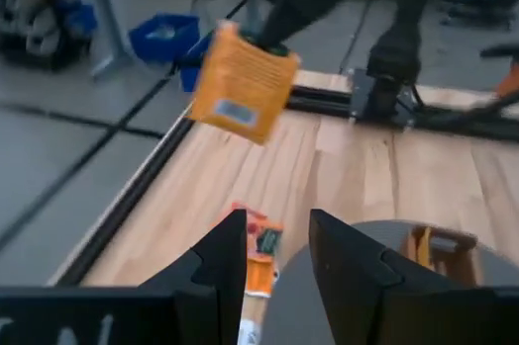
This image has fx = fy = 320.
Would the gripper still be short of the yellow tea sachet at <246, 76> after advancing 0.08 m in the direction it points? (Y/N)
Y
Point the gripper at the yellow tea sachet at <246, 76>: going by the camera picture, up or down? Reply in plain English.
Head up to aim at the yellow tea sachet at <246, 76>.
The yellow tea sachet at <246, 76>, left of the hand or right of it? Reply in plain English.
Left.
